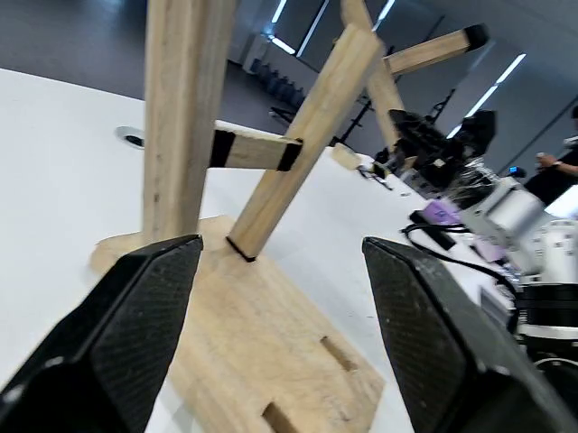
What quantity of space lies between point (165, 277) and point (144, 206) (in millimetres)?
121

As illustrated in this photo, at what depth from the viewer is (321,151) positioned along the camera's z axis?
24.9cm

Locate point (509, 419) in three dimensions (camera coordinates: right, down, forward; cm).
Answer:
(3.7, 3.2, 4.5)

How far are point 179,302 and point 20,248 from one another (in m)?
0.20

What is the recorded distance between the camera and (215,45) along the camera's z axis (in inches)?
4.98

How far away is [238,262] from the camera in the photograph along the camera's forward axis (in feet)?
0.90

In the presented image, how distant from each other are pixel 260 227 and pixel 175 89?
6.34 inches

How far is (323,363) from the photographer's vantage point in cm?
23.4

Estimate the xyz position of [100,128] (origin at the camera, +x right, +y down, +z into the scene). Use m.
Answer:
(-0.253, -0.136, 0.366)

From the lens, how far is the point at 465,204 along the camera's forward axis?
32.1 centimetres

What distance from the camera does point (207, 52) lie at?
126 mm

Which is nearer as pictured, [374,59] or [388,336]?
[388,336]

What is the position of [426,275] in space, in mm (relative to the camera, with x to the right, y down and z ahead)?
(32, 11, 64)

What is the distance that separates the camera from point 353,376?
0.787 ft

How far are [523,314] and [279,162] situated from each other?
30.3 centimetres

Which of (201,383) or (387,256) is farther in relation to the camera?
(201,383)

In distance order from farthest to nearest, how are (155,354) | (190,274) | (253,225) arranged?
(253,225)
(190,274)
(155,354)

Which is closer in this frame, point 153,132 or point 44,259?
point 153,132

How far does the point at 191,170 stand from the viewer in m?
0.16

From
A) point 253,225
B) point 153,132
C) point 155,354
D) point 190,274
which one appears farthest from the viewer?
point 253,225

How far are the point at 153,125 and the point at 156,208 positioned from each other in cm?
5.0

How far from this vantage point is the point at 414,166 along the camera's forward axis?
32.3cm

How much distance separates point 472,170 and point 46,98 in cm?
52.9
